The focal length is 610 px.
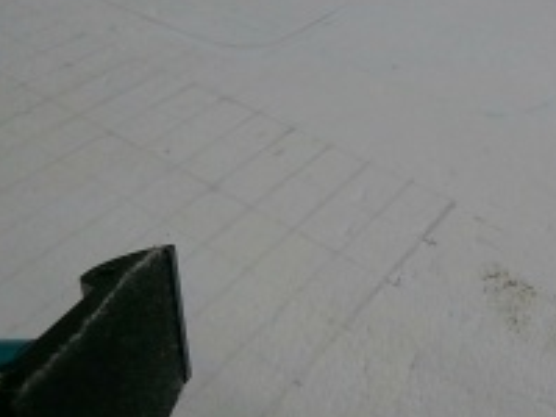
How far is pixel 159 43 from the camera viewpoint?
1.061ft

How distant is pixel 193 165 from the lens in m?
0.25

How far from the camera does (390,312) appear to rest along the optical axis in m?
0.19

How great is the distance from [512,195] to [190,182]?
124 mm

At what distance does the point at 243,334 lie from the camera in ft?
0.60

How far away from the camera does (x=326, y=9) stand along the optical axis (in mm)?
348

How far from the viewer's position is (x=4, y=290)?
0.673ft

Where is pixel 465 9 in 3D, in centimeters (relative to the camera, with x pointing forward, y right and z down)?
(34.4, 10.9, -11.5)

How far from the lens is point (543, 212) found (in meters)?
0.21

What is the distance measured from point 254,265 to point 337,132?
82 millimetres

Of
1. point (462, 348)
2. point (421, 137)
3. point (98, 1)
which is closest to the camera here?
point (462, 348)

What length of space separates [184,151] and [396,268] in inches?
4.05

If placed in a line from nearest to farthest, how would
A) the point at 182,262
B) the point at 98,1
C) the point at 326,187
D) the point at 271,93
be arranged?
1. the point at 182,262
2. the point at 326,187
3. the point at 271,93
4. the point at 98,1

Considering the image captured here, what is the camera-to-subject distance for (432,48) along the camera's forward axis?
311 millimetres

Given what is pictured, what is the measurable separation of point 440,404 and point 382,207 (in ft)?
0.27

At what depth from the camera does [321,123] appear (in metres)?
0.27

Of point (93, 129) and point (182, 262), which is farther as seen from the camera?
point (93, 129)

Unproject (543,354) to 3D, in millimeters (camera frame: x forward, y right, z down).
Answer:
(170, 80, 44)

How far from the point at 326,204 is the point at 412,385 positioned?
3.22 inches

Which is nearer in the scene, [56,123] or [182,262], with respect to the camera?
[182,262]

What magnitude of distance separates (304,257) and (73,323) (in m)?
0.14

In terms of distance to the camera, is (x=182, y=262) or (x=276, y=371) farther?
(x=182, y=262)

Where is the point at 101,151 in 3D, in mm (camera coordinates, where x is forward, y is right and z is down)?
(258, -68, -22)
